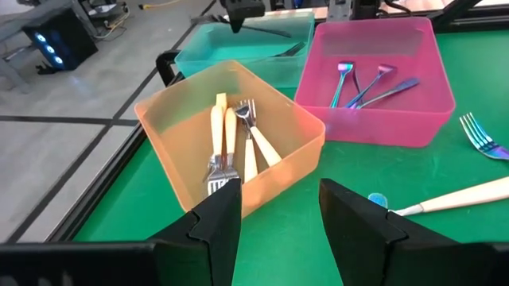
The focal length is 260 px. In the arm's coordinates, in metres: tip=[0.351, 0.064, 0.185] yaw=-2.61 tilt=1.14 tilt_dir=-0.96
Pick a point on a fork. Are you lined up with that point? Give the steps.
Fork: pixel (481, 140)
Where the gripper would land if lowered vertically: below the image
Offset right in the image: about 0.248 m
Offset up in the image: about 0.169 m
Image right, in the arm's axes = (cos(yaw), sin(yaw)) = (cos(-2.61), sin(-2.61)) = (-0.862, -0.507)
Image up, in the arm's axes = (-sin(yaw), cos(yaw)) = (0.507, -0.862)
Move = offset right * image right + offset up * image up = 0.248 * (-0.862, -0.507) + 0.169 * (0.507, -0.862) = (-0.128, -0.271) m
New position = tip + move = (0.351, 0.064) + (-0.128, -0.271) = (0.223, -0.207) m
Distance to move = sqrt((-0.128)^2 + (-0.271)^2) = 0.300 m
Lined up (within 0.02 m)? 0.300 >= 0.02, so no
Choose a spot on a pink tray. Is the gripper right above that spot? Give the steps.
Pink tray: pixel (400, 121)
Where the gripper would land if lowered vertically: below the image
Offset right in the image: about 0.143 m
Offset up in the image: about 0.176 m
Image right, in the arm's axes = (cos(yaw), sin(yaw)) = (cos(-2.61), sin(-2.61)) = (-0.862, -0.507)
Image up, in the arm's axes = (-sin(yaw), cos(yaw)) = (0.507, -0.862)
Move = offset right * image right + offset up * image up = 0.143 * (-0.862, -0.507) + 0.176 * (0.507, -0.862) = (-0.034, -0.224) m
New position = tip + move = (0.351, 0.064) + (-0.034, -0.224) = (0.317, -0.160) m
Distance to move = sqrt((-0.034)^2 + (-0.224)^2) = 0.227 m
Lined up (within 0.02 m)? 0.227 >= 0.02, so no
